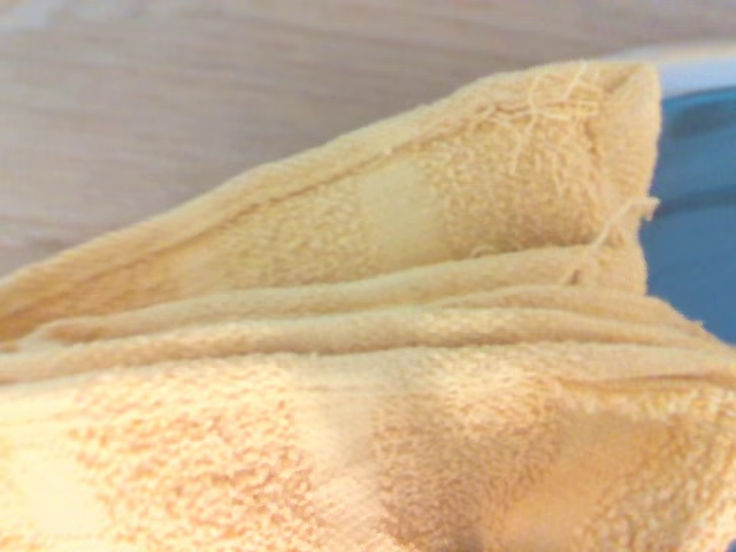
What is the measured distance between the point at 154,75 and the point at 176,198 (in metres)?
0.030

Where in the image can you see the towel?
(346, 346)

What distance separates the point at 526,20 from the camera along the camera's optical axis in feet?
0.563

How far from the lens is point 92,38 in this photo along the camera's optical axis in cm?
16.8

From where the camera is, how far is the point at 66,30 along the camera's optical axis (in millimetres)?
167

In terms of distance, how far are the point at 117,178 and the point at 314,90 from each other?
5.3 cm

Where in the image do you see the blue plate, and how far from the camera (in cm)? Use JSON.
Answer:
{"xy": [704, 230], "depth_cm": 17.1}

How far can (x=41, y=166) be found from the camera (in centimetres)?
16.8

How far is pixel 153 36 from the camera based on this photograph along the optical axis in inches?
6.63

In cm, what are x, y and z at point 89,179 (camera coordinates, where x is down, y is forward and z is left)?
(-2.4, 16.9, 7.0)

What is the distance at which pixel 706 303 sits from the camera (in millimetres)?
172

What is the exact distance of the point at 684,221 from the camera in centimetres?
17.1

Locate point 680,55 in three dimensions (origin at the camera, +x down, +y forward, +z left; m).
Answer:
(-0.055, 0.172, -0.075)

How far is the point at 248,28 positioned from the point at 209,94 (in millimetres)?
19

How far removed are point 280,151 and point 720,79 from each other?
109mm

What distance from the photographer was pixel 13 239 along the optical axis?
169mm
